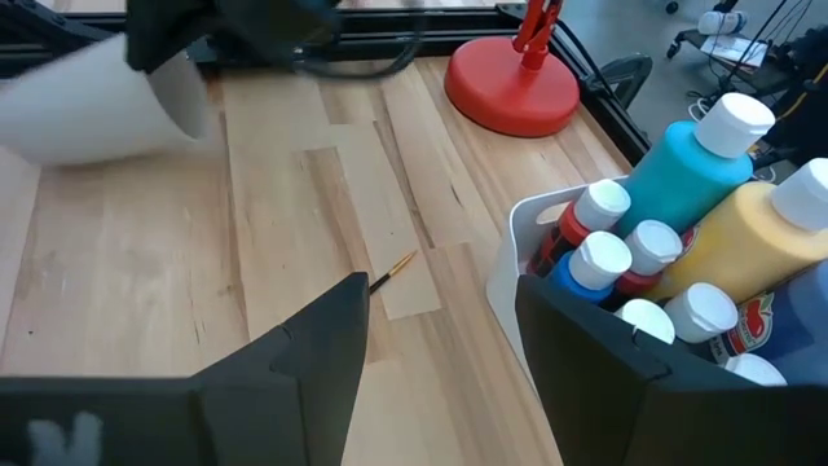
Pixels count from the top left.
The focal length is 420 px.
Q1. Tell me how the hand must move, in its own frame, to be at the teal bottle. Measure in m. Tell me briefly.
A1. Roughly 0.141 m right, 0.010 m up and 0.127 m forward.

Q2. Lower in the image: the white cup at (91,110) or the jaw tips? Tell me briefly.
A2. The jaw tips are lower in the image.

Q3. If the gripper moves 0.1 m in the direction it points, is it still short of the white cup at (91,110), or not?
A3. Yes

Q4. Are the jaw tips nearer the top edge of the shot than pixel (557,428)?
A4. Yes.

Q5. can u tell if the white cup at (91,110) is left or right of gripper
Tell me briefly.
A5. The answer is left.

